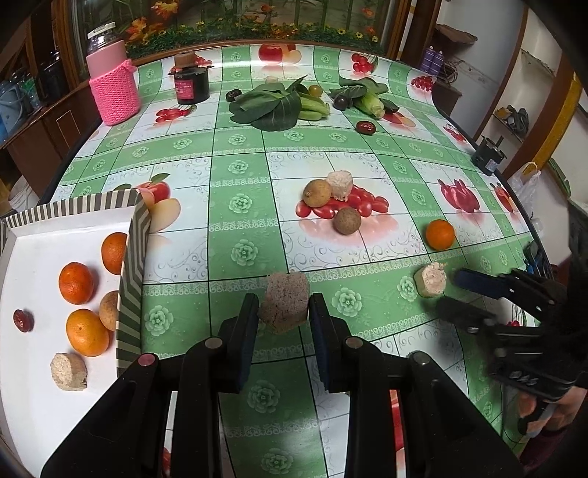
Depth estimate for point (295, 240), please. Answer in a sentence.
The depth is 17.9 centimeters.
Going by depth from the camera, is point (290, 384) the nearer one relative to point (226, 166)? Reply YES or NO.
YES
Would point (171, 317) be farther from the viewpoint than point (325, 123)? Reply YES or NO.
NO
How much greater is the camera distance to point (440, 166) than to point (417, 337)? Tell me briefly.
Looks like 13.1 centimeters.
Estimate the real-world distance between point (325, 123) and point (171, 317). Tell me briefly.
Close to 29.6 centimeters.
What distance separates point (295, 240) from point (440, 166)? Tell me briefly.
Somewhere around 27.4 centimeters.
